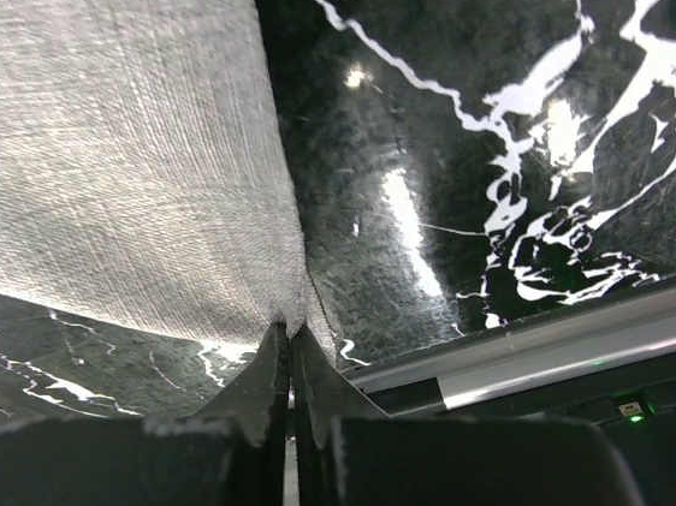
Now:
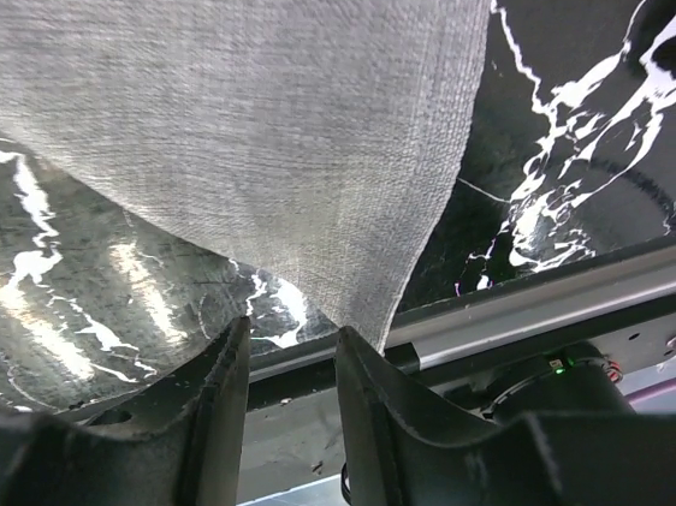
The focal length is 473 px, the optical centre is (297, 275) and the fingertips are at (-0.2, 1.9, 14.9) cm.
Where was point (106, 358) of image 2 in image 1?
[87, 406]
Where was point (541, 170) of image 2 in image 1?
[517, 193]
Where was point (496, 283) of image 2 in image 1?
[512, 319]
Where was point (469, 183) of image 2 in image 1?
[415, 221]
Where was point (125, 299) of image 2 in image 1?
[76, 360]
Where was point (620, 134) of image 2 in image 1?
[631, 133]
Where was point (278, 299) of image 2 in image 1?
[230, 352]
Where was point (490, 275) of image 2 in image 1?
[499, 313]
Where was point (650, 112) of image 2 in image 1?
[673, 98]
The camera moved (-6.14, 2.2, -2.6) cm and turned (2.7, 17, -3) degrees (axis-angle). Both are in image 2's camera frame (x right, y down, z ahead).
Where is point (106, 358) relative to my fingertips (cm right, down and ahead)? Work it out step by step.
Same point in image 1: (87, 406)
Lens distortion: small
Corrected for the turn = (87, 406) rotated by (-2.7, -17, 3) degrees = (-129, 444)
Disparity in x = -129 - 106 = -235 px
Pixels from centre = -129 - 297 = -426 px
Depth = (focal length × move right - pixels from centre × move ahead) / disparity = (473 × (-6.14) - (-426) × (-2.6)) / (-235) = (-2904.22 - 1107.6) / (-235) = -4011.82 / (-235) = 17.1 cm
Right of the camera = (x - centre x) × depth / focal length = (106 - 297) × 17.1 / 473 = -6.9 cm
Down from the camera = (y - centre y) × depth / focal length = (358 - 275) × 17.1 / 473 = 3.0 cm
Offset = (right, down, depth) - fingertips = (-6.9, 3.0, 17.1) - (-0.2, 1.9, 14.9) = (-6.7, 1.1, 2.2) cm
If I closed now, would that point be between the fingertips? no
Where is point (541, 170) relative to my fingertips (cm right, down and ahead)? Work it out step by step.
Same point in image 1: (517, 193)
Lens distortion: small
Corrected for the turn = (517, 193) rotated by (-2.7, -17, 3) degrees = (365, 229)
Disparity in x = 365 - 541 = -176 px
Pixels from centre = 365 - 297 = 68 px
Depth = (focal length × move right - pixels from centre × move ahead) / disparity = (473 × (-6.14) - 68 × (-2.6)) / (-176) = (-2904.22 - (-176.8)) / (-176) = -2727.42 / (-176) = 15.5 cm
Right of the camera = (x - centre x) × depth / focal length = (541 - 297) × 15.5 / 473 = 8.0 cm
Down from the camera = (y - centre y) × depth / focal length = (170 - 275) × 15.5 / 473 = -3.4 cm
Offset = (right, down, depth) - fingertips = (8.0, -3.4, 15.5) - (-0.2, 1.9, 14.9) = (8.2, -5.3, 0.6) cm
If I closed now, would that point be between the fingertips? no
